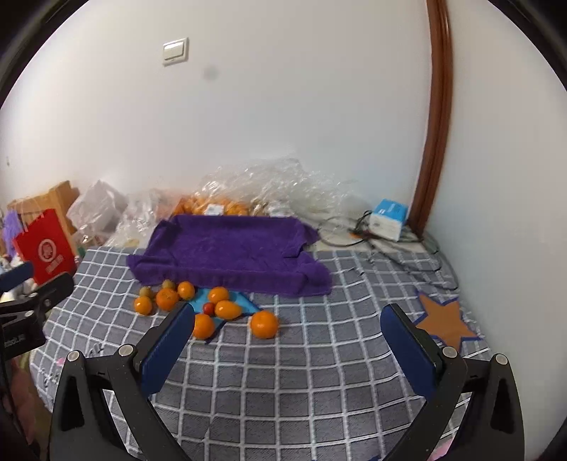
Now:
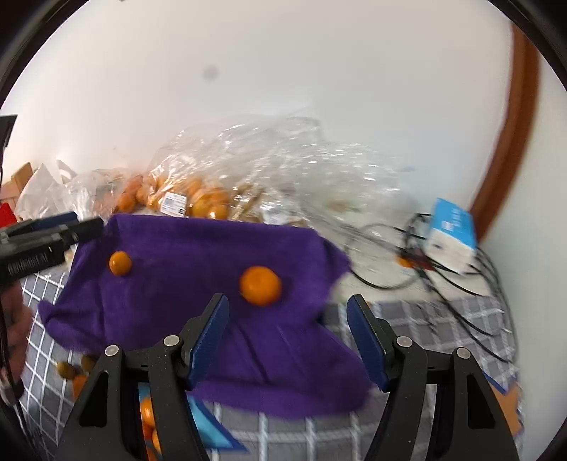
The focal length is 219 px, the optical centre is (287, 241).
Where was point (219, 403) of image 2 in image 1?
[253, 292]
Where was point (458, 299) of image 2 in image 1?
[394, 253]
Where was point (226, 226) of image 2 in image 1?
[250, 218]
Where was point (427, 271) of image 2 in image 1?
[371, 239]
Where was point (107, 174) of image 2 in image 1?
[161, 192]
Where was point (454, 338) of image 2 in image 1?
[388, 269]
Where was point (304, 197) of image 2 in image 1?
[292, 203]
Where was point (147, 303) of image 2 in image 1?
[207, 255]
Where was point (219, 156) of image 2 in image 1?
[241, 183]
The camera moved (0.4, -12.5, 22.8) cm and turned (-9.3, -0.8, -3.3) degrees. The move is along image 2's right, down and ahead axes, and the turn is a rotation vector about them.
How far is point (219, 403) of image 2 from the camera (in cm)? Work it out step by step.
Match in image 1: (253, 292)
Lens distortion: too large to triangulate
Estimated depth ≈ 15.1 cm
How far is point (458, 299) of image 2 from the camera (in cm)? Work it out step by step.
Match in image 1: (394, 253)
Lens distortion: too large to triangulate
Estimated depth ≈ 25.1 cm
